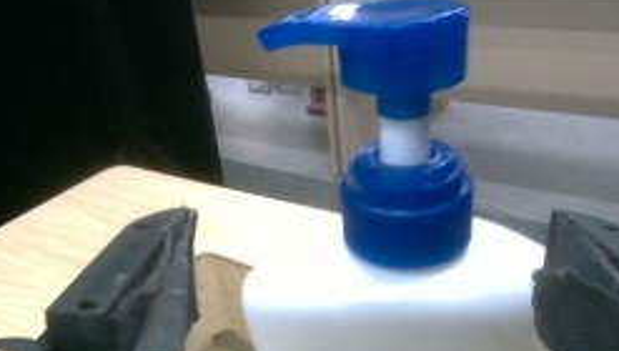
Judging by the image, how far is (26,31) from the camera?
138.7 centimetres

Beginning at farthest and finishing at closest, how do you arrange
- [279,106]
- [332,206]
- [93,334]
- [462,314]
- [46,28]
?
1. [279,106]
2. [332,206]
3. [46,28]
4. [462,314]
5. [93,334]

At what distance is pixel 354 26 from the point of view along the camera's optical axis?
0.122m

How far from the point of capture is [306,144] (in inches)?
86.75

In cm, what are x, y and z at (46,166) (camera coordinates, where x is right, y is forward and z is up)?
(-72.5, 150.8, 2.3)

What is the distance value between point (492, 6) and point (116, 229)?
1.196 m

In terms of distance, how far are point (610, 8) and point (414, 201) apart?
4.619ft

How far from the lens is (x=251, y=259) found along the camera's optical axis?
1.679 ft

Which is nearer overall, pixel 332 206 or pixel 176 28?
pixel 176 28

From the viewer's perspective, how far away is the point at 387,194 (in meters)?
0.137

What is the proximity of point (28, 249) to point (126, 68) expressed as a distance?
1.060 m

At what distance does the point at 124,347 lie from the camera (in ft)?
0.229

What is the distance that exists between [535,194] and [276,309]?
5.606ft

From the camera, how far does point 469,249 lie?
151 mm

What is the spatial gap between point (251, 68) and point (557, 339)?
1908 millimetres

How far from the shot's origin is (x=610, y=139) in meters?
1.973

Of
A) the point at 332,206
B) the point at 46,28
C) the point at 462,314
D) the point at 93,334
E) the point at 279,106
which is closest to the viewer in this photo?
the point at 93,334

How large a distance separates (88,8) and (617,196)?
1.609 metres

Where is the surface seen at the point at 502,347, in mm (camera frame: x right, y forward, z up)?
(54, 147, -48)

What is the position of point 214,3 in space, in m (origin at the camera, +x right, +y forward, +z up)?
(-0.324, 1.899, 0.585)

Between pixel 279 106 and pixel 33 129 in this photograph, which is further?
pixel 279 106

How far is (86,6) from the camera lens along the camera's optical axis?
1438 mm

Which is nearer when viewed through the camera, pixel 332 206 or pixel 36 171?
pixel 36 171
